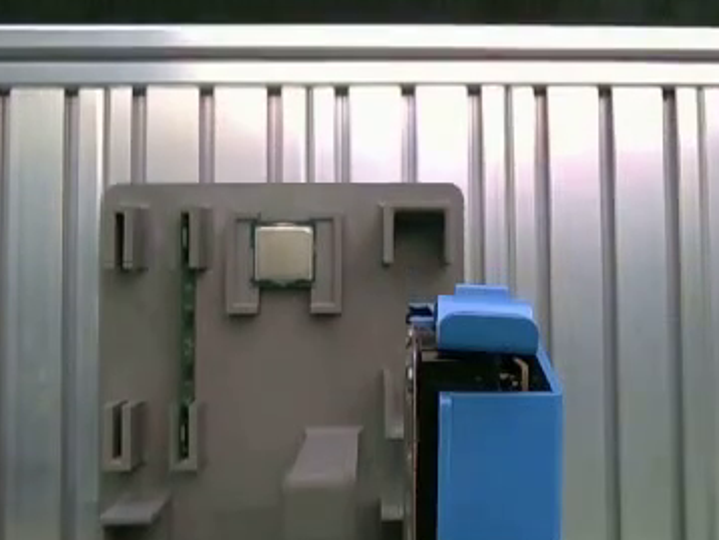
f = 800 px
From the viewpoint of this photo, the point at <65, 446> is 18.5 in away.
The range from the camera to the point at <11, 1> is 50.8 in.
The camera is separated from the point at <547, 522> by 5.0 in.
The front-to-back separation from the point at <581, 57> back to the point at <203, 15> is 31.9 in.
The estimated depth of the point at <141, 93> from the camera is 18.7 in.
